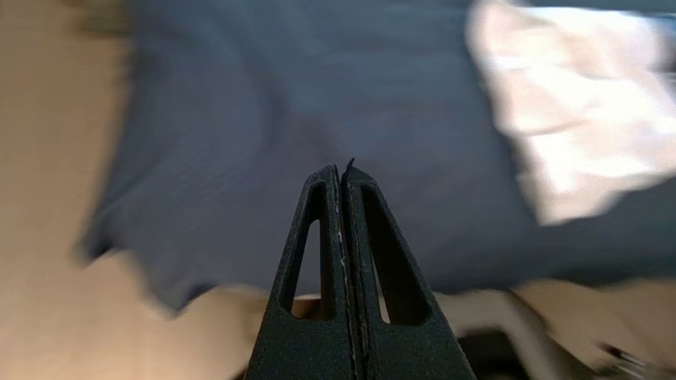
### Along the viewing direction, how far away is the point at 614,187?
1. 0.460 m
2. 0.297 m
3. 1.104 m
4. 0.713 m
1

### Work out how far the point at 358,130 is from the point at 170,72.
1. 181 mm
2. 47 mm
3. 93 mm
1

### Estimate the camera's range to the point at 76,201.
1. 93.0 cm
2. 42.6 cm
1

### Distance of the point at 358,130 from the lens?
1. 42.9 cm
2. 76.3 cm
1

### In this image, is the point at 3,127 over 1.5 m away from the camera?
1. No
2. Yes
1

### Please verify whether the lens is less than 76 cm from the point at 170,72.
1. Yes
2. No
1

